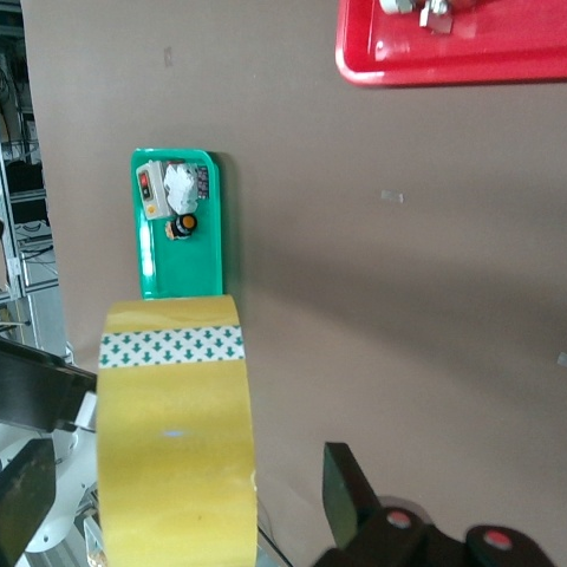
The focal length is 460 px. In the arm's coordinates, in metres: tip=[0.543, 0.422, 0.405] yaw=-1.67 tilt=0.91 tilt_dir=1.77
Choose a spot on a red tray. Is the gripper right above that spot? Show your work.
Red tray: at (502, 40)
Where the gripper would land: (193, 451)
Offset right in the picture ≈ -0.076 m, ignoring height (the point only appears right of the landing spot because of the viewpoint)
Offset up in the picture ≈ 0.174 m
Picture right, in the arm's axes = (cos(yaw), sin(yaw)) = (cos(-1.67), sin(-1.67)) = (-0.099, -0.995)
Picture up, in the arm's axes = (-sin(yaw), cos(yaw)) = (0.995, -0.099)
Move = offset right × picture right + offset up × picture up = -0.076 × (-0.099, -0.995) + 0.174 × (0.995, -0.099) = (0.181, 0.058) m
Target = tip + move = (0.543, 0.422) + (0.181, 0.058) = (0.724, 0.480) m
Distance to move = √(0.181² + 0.058²) = 0.190 m
Lined up (within 0.02 m)? 0.190 ≥ 0.02, so no
